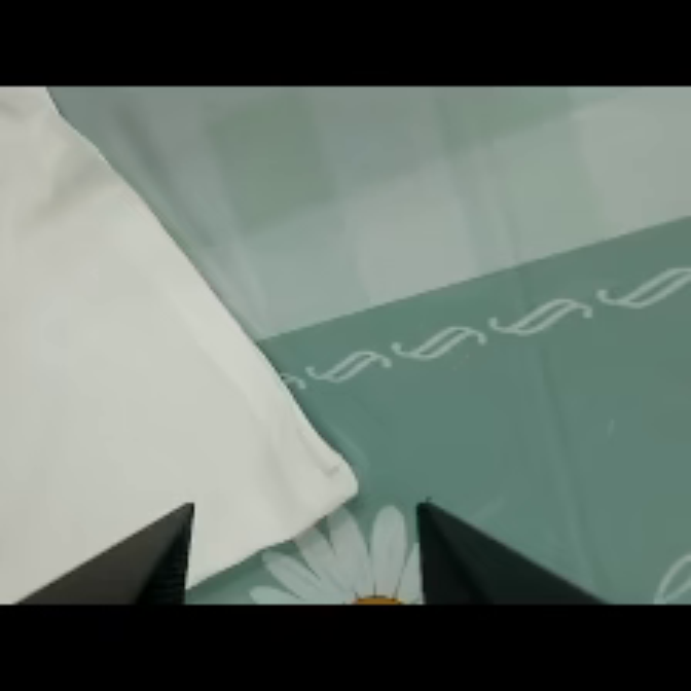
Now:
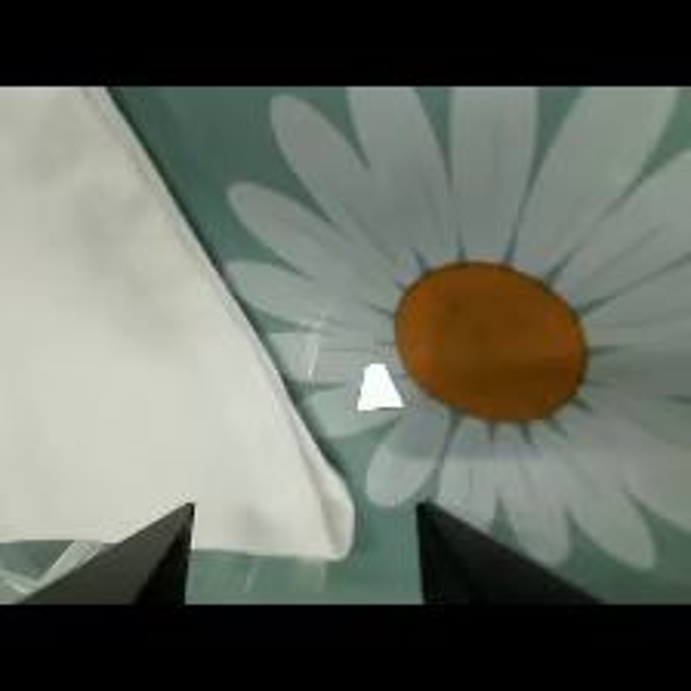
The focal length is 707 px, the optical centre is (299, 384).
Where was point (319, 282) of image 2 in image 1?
[306, 586]
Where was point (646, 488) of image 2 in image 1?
out of view
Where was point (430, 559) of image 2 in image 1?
on the gripper
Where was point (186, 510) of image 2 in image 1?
on the gripper
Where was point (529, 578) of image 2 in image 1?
on the gripper
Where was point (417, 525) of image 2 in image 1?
on the gripper
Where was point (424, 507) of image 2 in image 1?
on the gripper
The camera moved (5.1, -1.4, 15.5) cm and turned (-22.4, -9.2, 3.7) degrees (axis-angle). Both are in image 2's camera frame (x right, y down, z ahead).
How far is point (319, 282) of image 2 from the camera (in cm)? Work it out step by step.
Same point in image 1: (306, 586)
Lens distortion: small
Corrected for the turn = (306, 586) rotated by (22.4, 9.2, -3.7) degrees = (424, 300)
Shift in x = 424 − 319 = 105 px
Pixels from centre = 424 − 299 = 125 px
Depth = (focal length × move right − pixels from centre × move ahead) ÷ shift = (707 × 5.1 − 125 × 15.5) ÷ 105 = (3605.7 − 1937.5) ÷ 105 = 1668.2 ÷ 105 = 15.9 cm
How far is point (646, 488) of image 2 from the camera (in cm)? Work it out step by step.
Same point in image 1: out of view, so can't triangulate
Depth by eye ≈ 15.1 cm
